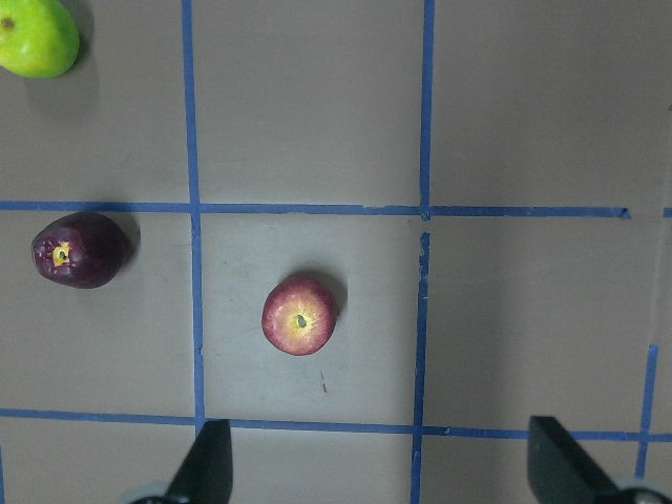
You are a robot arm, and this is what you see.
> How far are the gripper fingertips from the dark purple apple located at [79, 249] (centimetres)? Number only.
38.3
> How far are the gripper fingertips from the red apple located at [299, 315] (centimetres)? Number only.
30.5
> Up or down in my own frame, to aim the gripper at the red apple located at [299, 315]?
down
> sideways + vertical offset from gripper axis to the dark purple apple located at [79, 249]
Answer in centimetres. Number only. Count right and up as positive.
-25.2, 2.9
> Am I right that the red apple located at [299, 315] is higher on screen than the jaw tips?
yes
